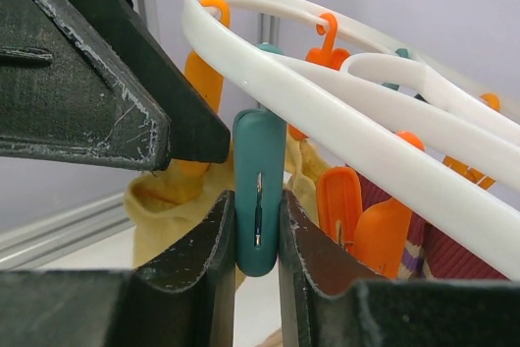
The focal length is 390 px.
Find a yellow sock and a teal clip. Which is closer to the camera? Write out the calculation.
Yellow sock: pixel (167, 199), depth: about 15.5 cm
Teal clip: pixel (258, 140), depth: about 11.4 cm
Compare the depths: 11.4 < 15.5
Closer: teal clip
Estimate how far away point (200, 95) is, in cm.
14.5
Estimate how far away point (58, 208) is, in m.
0.726
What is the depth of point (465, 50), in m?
0.471
